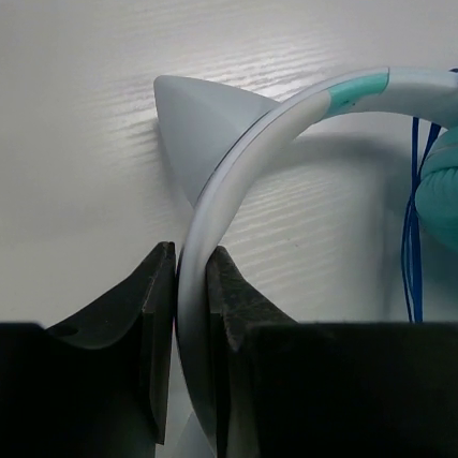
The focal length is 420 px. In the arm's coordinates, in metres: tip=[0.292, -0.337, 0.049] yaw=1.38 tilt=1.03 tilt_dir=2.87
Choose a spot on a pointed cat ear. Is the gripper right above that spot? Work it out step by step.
Pointed cat ear: at (203, 115)
Spot straight below the gripper: (191, 252)
Error right in the image ≈ 0.003 m
Error up in the image ≈ 0.046 m
Image right, in the arm's axes = (cos(yaw), sin(yaw)) = (cos(1.38), sin(1.38)) = (0.190, 0.982)
Image up, in the arm's axes = (-sin(yaw), cos(yaw)) = (-0.982, 0.190)
Move = error right * image right + error up * image up = 0.003 * (0.190, 0.982) + 0.046 * (-0.982, 0.190) = (-0.045, 0.012) m
Goal = tip + move = (0.292, -0.337) + (-0.045, 0.012) = (0.247, -0.325) m
Length of the move = sqrt((-0.045)^2 + 0.012^2) = 0.047 m
Lined up (within 0.02 m)? 0.047 >= 0.02, so no
